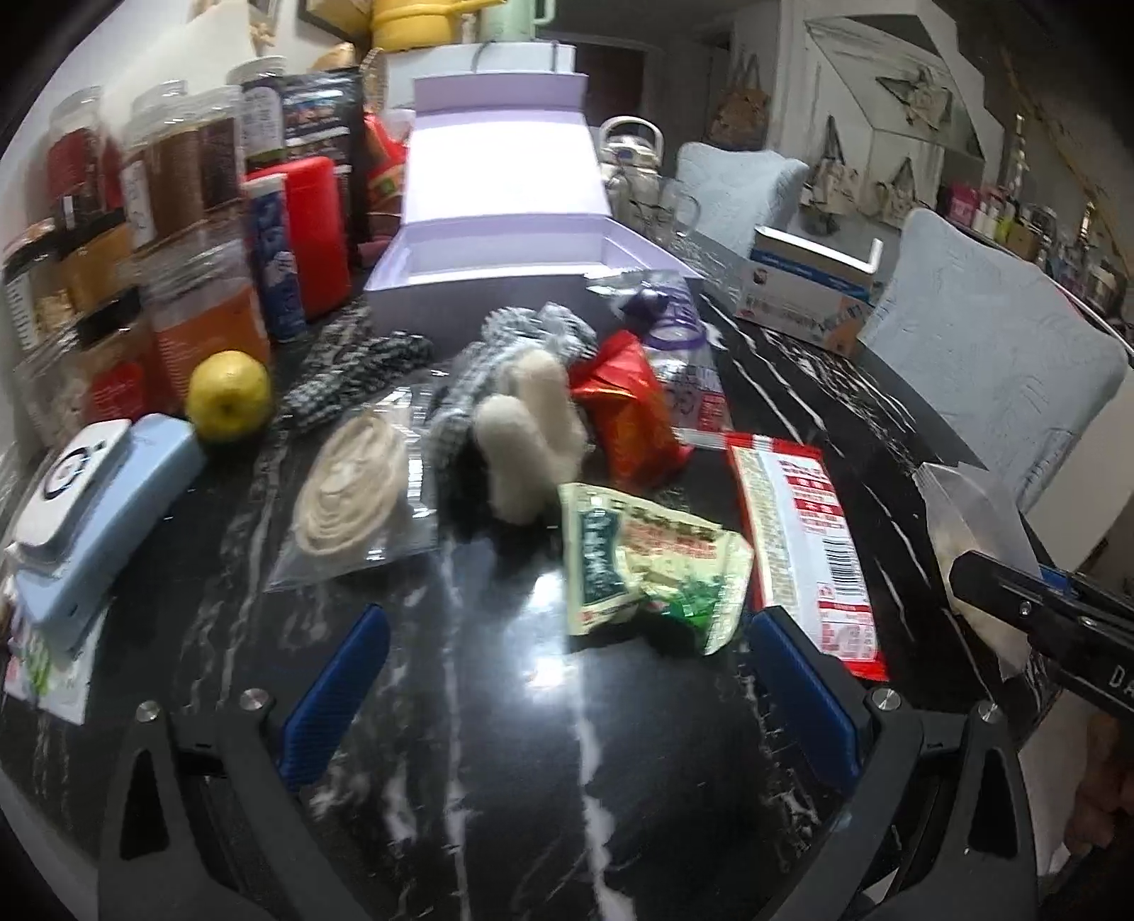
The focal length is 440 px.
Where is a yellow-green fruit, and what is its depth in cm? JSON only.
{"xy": [230, 385], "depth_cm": 17.8}
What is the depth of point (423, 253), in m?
0.396
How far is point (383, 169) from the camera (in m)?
0.372
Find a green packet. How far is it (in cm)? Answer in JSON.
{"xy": [631, 551], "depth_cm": 14.9}
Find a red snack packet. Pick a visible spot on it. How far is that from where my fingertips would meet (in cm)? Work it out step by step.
Where the fingertips would meet: at (563, 592), depth ≈ 13.1 cm
Red snack packet: at (616, 385), depth ≈ 17.8 cm
Ahead = object depth - fingertip depth = 17.8 - 13.1 = 4.7 cm
Right of the fingertips ≈ 2.2 cm
Down from the fingertips ≈ -7.4 cm
Straight-line distance = √(ahead² + right² + down²) = √(4.7² + 2.2² + (-7.4)²) = 9.0 cm
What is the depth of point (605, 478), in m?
0.186
